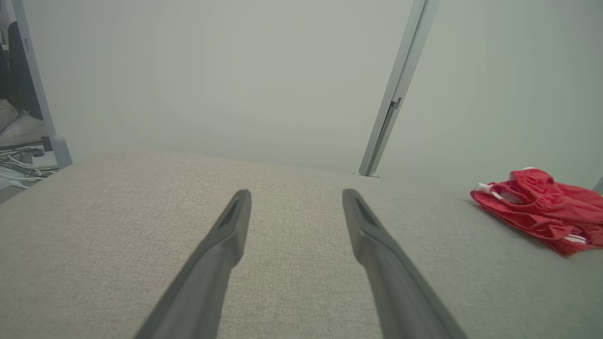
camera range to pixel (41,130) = 40.6 in
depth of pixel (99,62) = 24.0 in
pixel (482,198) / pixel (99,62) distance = 38.7 in
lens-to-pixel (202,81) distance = 25.5 in
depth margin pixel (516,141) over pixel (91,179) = 18.7 in
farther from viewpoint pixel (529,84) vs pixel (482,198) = Pixel (529,84)
